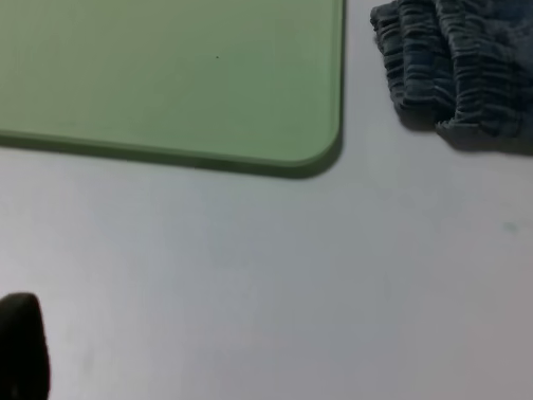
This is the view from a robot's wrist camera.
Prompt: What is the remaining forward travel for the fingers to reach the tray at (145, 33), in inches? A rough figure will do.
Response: 13in

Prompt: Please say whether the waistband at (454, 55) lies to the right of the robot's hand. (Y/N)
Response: Y

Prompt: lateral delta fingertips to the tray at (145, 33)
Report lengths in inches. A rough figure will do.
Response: left 3in

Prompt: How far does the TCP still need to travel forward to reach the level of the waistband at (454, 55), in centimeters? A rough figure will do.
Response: 26cm

